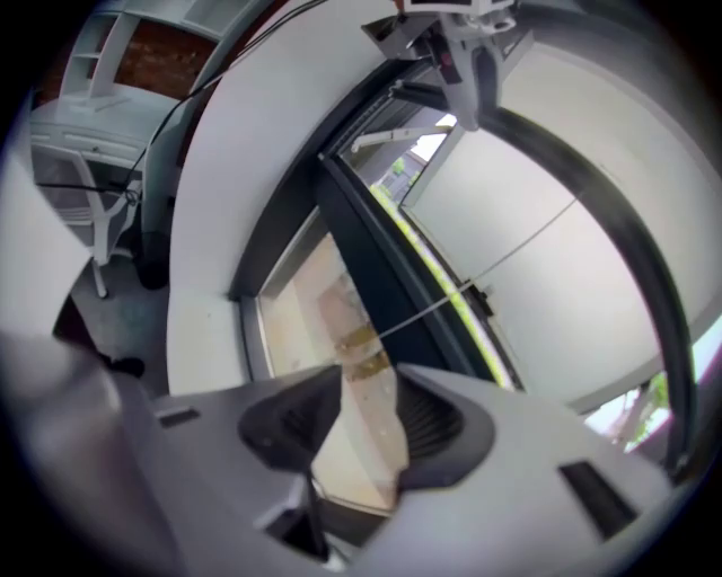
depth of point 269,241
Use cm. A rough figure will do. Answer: 51
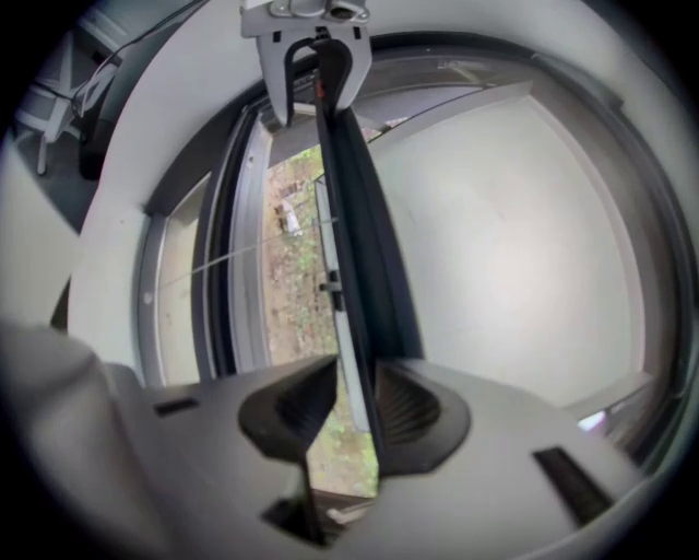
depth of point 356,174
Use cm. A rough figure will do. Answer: 13
